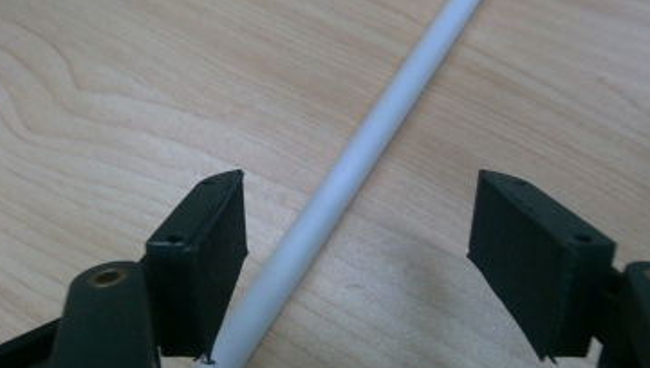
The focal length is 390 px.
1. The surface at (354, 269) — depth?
13 cm
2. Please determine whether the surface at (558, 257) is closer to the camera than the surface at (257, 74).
yep
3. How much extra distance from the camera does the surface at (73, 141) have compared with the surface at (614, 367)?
9 cm
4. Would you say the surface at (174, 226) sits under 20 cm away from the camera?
yep
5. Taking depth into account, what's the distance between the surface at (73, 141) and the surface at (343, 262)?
12 cm
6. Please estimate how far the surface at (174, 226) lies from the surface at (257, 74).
11 cm
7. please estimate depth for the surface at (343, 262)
13 cm
